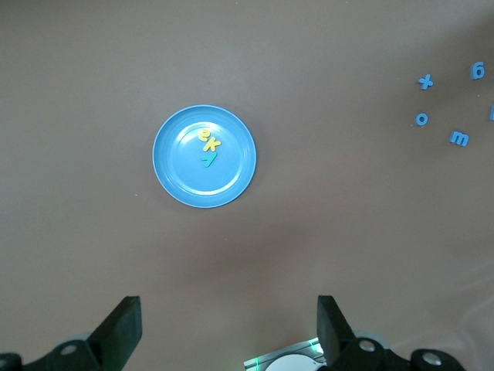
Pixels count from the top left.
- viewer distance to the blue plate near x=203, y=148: 59.0 centimetres
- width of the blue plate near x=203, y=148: 19.7 centimetres
